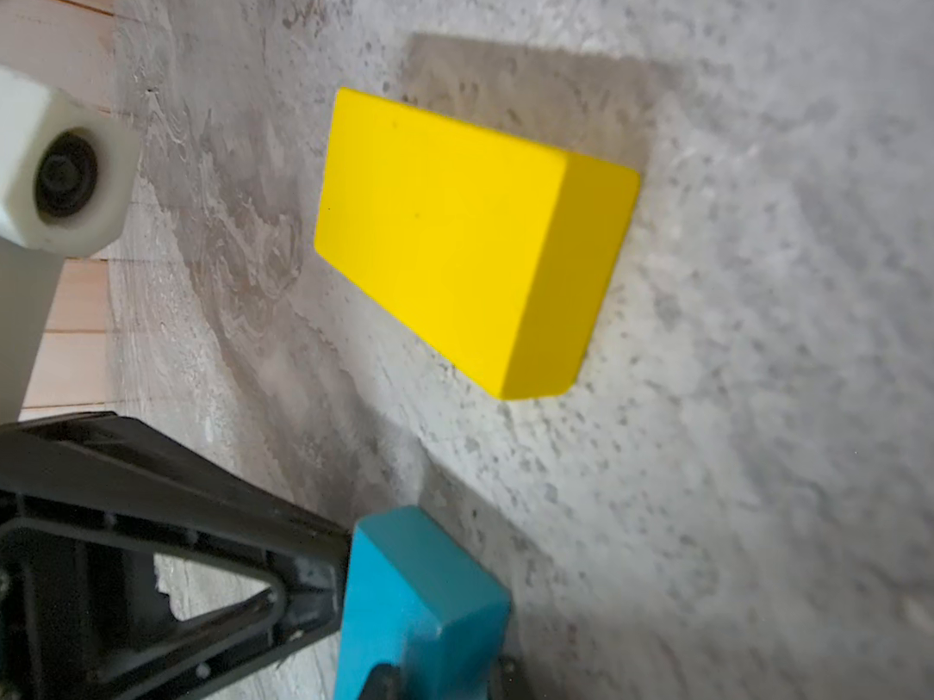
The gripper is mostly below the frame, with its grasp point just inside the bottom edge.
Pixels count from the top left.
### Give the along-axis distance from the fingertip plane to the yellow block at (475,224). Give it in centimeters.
1.5

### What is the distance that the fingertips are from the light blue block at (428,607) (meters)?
0.018

